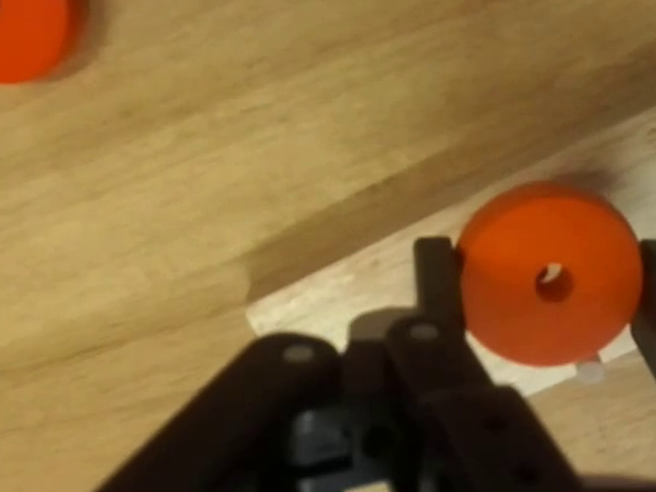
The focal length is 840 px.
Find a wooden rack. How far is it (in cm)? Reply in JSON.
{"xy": [344, 283], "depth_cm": 19.5}
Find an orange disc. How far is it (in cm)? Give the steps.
Position in the image: (545, 317)
Endpoints: (543, 182), (560, 366)
Apparent size = sqrt((560 - 543)^2 + (366 - 182)^2) = 185 px
Actual size: about 3.7 cm
Distance = focal length * actual size / apparent size = 840 * 3.7 / 185 = 16.8 cm
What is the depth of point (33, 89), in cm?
19.2
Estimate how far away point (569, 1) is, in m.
0.18
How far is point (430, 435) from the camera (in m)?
0.10
